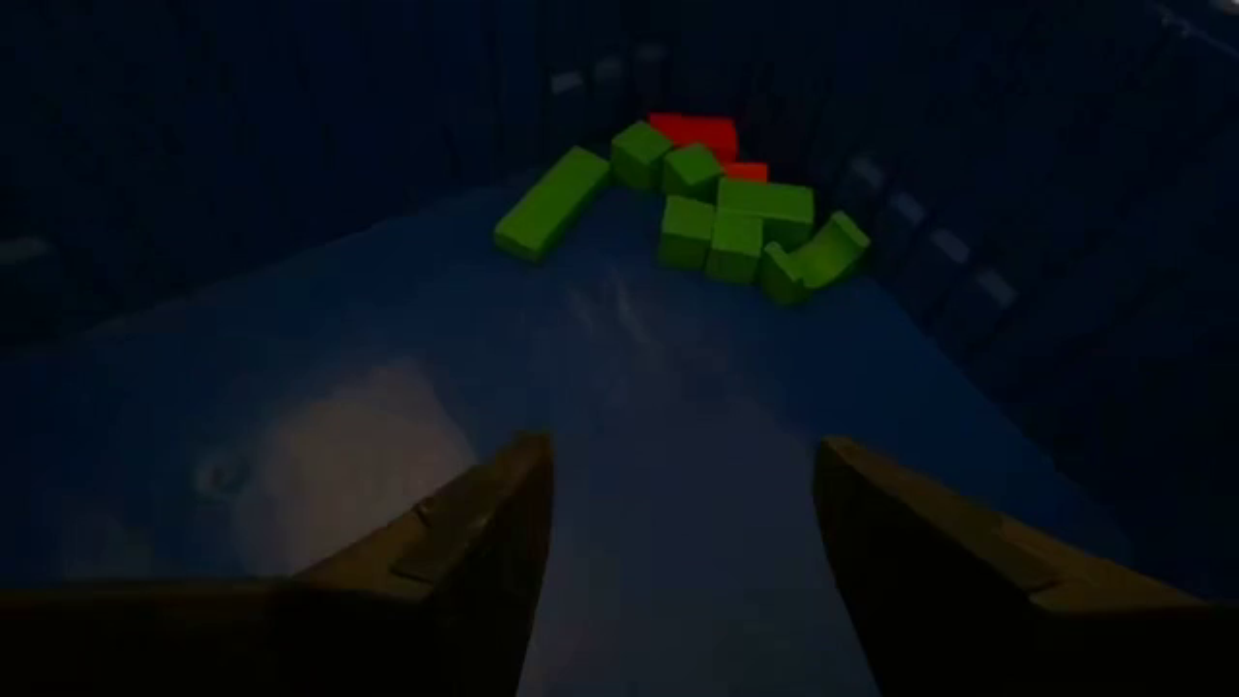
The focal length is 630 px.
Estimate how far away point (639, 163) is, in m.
0.402
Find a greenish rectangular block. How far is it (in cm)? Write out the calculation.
Pixel: (777, 202)
Edge pixels: (731, 211), (812, 220)
Size in the image = √((812 - 731)² + (220 - 211)²) = 81 px
True size ≈ 5.0 cm
Depth = focal length × true size / size in the image = 630 × 5.0 / 81 = 38.9 cm
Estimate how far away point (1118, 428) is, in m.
0.302
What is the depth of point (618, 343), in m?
0.361
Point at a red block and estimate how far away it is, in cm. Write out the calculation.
Pixel: (686, 128)
Edge pixels: (665, 135), (736, 140)
Size in the image = √((736 - 665)² + (140 - 135)²) = 71 px
True size ≈ 5.0 cm
Depth = focal length × true size / size in the image = 630 × 5.0 / 71 = 44.4 cm
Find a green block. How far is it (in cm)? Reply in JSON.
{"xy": [531, 229], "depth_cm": 37.7}
